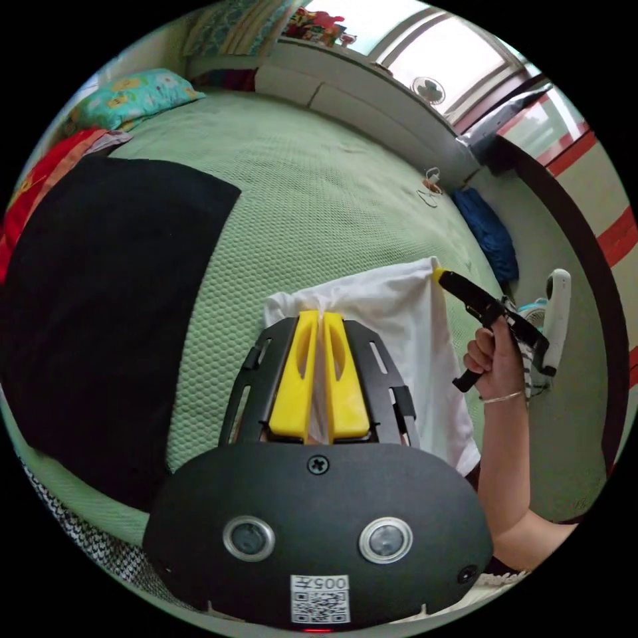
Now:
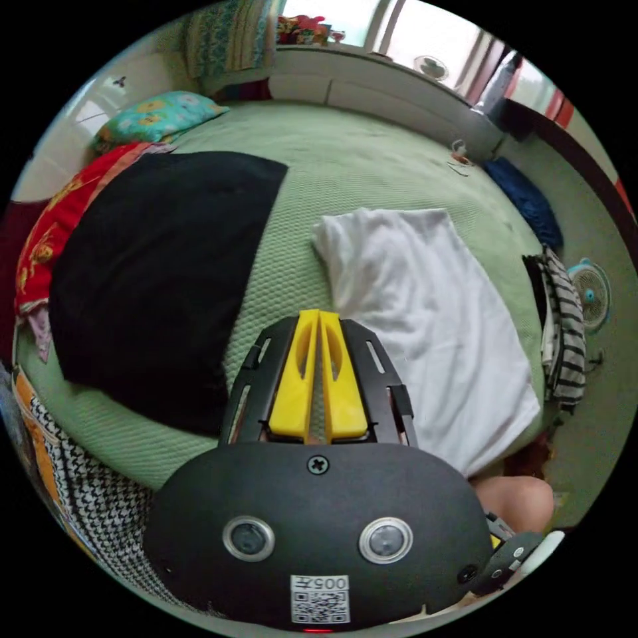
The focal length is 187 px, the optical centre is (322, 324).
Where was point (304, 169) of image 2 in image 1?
[260, 196]
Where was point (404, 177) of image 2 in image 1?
[373, 213]
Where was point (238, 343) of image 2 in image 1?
[177, 441]
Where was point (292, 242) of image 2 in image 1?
[229, 315]
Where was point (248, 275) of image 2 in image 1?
[177, 365]
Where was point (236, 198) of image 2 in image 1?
[164, 246]
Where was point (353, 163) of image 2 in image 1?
[320, 191]
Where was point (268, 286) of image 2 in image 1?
[201, 379]
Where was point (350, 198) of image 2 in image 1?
[307, 245]
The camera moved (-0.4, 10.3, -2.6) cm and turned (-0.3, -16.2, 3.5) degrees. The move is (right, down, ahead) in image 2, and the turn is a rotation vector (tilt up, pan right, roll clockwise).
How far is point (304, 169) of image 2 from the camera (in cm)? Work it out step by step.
Match in image 1: (260, 196)
Lens distortion: too large to triangulate
Estimated depth ≈ 29.8 cm
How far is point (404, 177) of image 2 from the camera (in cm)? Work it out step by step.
Match in image 1: (373, 213)
Lens distortion: too large to triangulate
Estimated depth ≈ 36.4 cm
